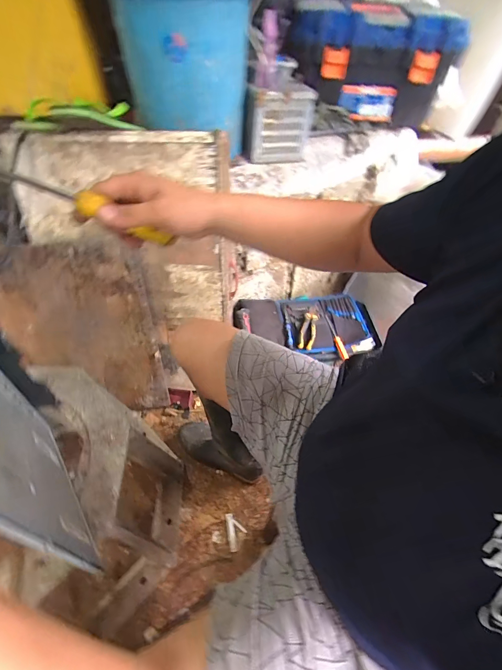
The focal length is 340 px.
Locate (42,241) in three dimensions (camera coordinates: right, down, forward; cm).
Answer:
(-51.2, -22.8, 82.9)

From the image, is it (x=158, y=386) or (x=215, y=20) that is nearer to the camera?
(x=215, y=20)

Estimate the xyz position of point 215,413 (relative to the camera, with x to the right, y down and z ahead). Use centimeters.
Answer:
(-7.0, 15.5, 67.4)

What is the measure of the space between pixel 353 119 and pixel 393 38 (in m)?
0.193

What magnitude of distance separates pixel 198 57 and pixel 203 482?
0.957 m

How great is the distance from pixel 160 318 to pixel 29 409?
1.385 feet

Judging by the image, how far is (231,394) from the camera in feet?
1.845

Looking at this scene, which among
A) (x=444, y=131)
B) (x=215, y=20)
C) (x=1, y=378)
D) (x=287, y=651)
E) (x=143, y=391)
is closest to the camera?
(x=287, y=651)

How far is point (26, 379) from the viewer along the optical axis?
19.14 inches

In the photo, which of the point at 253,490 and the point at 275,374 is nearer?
the point at 275,374

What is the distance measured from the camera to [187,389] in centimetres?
100.9

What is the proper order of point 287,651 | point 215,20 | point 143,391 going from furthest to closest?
point 143,391 → point 215,20 → point 287,651

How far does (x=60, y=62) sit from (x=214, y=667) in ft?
3.474

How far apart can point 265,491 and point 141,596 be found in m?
0.347

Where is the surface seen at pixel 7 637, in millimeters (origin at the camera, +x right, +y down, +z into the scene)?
(-117, 146, 164)

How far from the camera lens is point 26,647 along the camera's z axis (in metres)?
0.166

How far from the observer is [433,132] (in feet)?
4.604

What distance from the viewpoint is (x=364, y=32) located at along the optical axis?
0.868 metres

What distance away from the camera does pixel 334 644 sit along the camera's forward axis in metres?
0.344

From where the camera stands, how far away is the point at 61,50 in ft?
2.330

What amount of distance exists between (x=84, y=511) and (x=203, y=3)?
87.4 cm

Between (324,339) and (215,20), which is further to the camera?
(324,339)

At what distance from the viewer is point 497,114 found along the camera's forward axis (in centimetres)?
141.9
